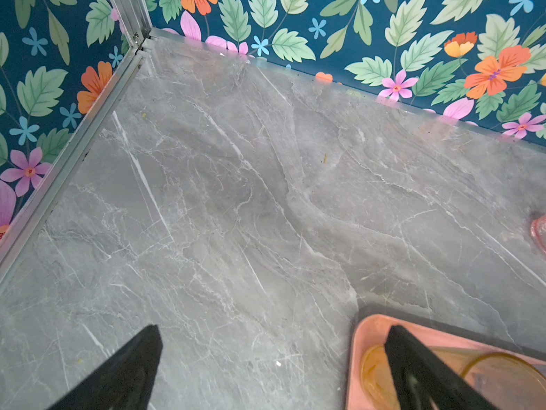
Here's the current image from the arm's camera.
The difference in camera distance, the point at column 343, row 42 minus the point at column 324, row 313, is ten centimetres.
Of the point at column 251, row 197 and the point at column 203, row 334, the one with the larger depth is the point at column 251, row 197.
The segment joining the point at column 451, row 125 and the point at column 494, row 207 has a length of fifteen centimetres.
